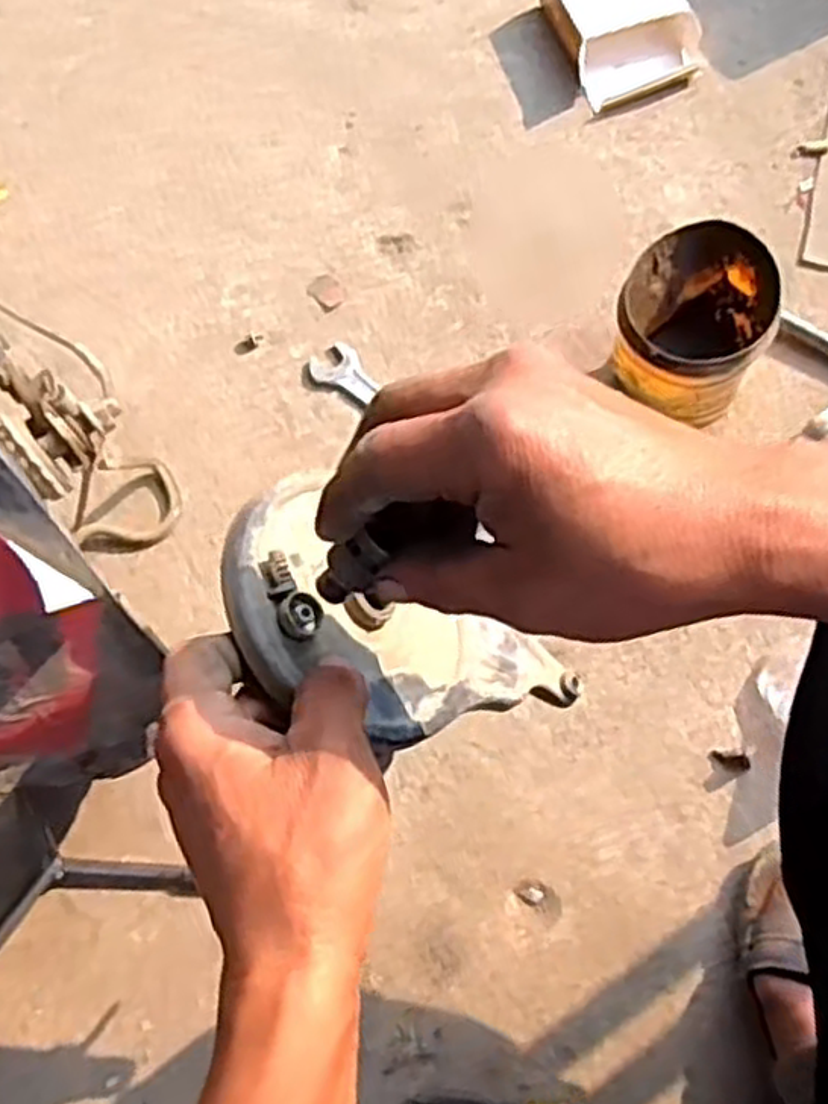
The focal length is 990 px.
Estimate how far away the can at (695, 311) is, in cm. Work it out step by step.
Edge pixels: (745, 228), (641, 404)
True span ≈ 15.7 cm
Span in pixels = √((745 - 641)² + (404 - 228)²) = 204 px
Depth = focal length × true span / span in pixels = 990 × 15.7 / 204 = 76.2 cm
